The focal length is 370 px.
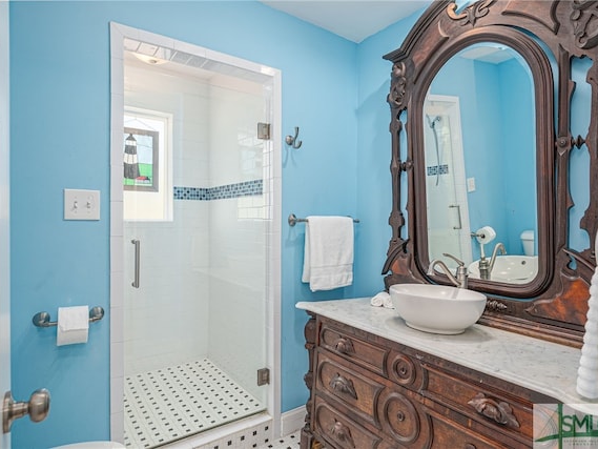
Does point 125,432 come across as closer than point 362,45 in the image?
Yes

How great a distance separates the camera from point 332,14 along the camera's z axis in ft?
7.15

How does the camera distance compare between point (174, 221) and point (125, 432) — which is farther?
point (174, 221)

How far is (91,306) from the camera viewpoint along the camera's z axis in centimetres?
163

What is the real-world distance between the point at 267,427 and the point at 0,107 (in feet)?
6.76

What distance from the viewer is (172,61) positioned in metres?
1.90

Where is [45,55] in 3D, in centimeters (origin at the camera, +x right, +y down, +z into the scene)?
(-104, -69, 153)

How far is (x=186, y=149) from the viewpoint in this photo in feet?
8.96

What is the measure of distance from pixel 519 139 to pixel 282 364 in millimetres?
1728

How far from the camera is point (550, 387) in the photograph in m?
1.01

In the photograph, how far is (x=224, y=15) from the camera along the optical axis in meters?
1.98

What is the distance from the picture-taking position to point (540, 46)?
148 cm

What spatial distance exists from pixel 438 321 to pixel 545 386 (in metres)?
0.42

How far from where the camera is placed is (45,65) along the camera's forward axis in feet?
5.02

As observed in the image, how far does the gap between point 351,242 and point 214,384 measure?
1429 millimetres

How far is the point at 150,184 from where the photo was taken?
101 inches

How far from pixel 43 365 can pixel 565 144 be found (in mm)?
2254

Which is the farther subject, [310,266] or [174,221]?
[174,221]

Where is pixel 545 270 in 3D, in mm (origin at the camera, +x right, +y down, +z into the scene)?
(983, 184, 1457)

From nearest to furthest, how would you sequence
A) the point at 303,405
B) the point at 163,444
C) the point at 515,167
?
the point at 515,167
the point at 163,444
the point at 303,405

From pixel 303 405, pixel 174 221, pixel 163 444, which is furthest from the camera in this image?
pixel 174 221

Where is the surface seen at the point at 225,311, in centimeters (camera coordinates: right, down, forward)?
(-54, 64, 274)

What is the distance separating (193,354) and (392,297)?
1.93m
